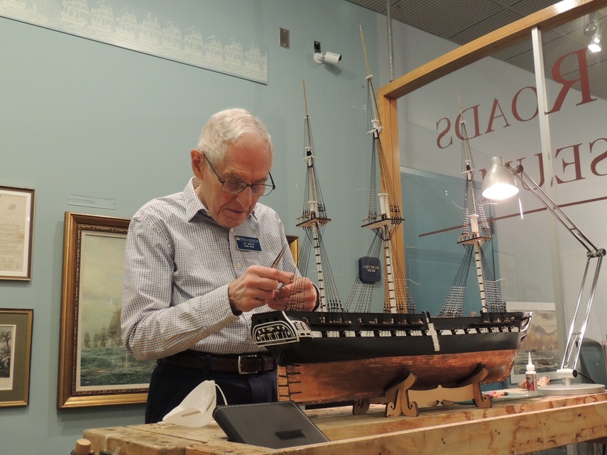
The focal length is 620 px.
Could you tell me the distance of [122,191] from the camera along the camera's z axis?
3.00m

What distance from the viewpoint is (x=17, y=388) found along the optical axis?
2.57 m

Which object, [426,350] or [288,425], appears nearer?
[288,425]

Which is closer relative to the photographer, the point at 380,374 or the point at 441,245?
the point at 380,374

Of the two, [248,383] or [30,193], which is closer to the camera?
[248,383]

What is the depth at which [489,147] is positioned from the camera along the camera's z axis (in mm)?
3413

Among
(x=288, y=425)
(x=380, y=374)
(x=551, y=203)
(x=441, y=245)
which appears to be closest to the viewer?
(x=288, y=425)

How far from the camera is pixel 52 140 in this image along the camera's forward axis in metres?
2.85

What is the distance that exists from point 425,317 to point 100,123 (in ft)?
6.49

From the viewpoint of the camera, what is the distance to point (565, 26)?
3.05 metres

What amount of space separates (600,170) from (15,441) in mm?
2791

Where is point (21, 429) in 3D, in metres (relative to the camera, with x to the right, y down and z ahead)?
(-1.15, 0.83, 2.56)

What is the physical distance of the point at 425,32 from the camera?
4.45m

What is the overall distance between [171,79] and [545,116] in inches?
75.2

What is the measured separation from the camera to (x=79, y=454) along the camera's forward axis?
3.90 ft

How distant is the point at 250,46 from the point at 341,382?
2.53 meters

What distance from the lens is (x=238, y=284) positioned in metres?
1.45

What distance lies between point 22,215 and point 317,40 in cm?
211

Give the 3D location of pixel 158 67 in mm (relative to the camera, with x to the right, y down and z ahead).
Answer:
(-744, -822, 3225)

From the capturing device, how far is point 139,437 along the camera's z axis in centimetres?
124

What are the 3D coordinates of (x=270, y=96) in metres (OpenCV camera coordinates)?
(-0.19, -0.77, 3.64)

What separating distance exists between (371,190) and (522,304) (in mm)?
1259

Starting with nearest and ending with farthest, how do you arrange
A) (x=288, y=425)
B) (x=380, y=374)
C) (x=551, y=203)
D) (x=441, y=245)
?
(x=288, y=425) → (x=380, y=374) → (x=551, y=203) → (x=441, y=245)
